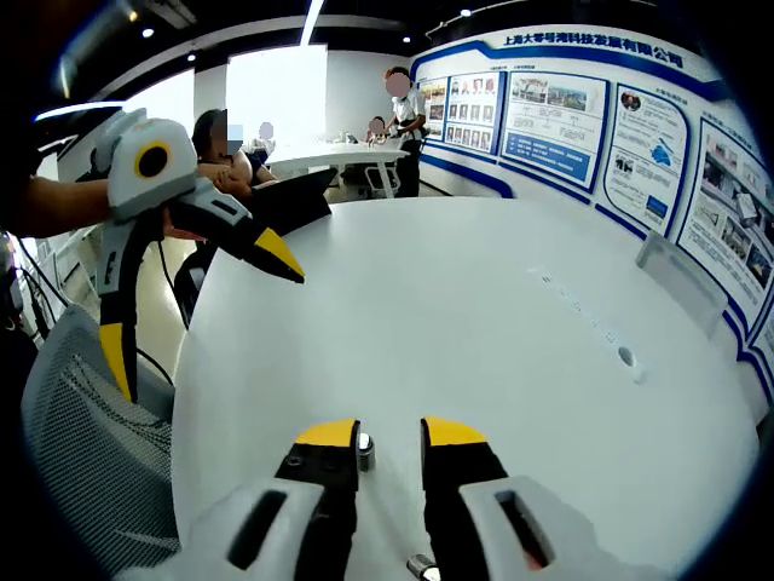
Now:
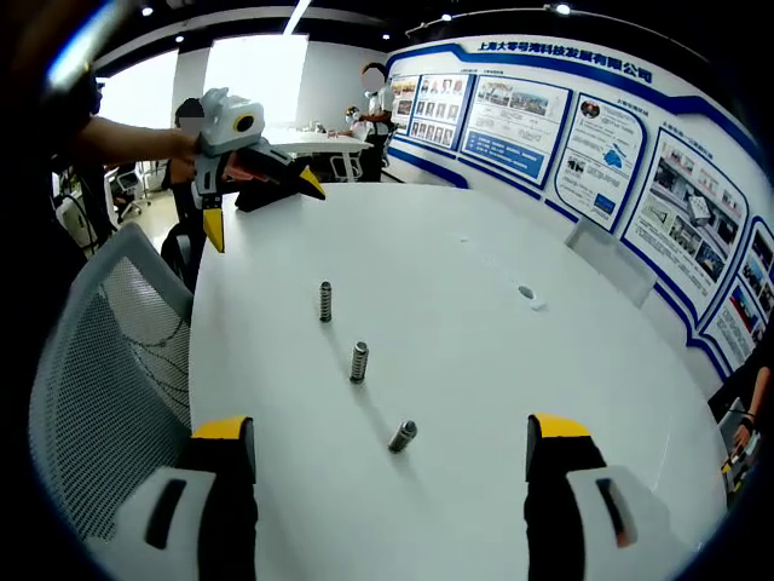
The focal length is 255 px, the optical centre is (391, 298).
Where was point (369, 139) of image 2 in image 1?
[405, 147]
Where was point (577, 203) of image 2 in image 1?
[629, 207]
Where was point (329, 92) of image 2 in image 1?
[357, 101]
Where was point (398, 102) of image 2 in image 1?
[429, 107]
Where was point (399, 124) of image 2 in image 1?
[432, 129]
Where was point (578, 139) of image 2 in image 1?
[623, 135]
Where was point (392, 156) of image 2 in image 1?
[430, 165]
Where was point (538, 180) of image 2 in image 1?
[586, 183]
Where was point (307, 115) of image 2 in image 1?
[336, 126]
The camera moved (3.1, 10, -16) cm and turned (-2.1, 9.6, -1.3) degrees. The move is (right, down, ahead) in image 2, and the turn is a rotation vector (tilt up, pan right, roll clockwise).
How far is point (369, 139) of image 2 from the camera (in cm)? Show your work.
In image 1: (405, 147)
Lens distortion: too large to triangulate
Depth by eye ≈ 223.8 cm
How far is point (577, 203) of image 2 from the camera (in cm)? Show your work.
In image 1: (629, 207)
Lens distortion: too large to triangulate
Depth by eye ≈ 159.0 cm
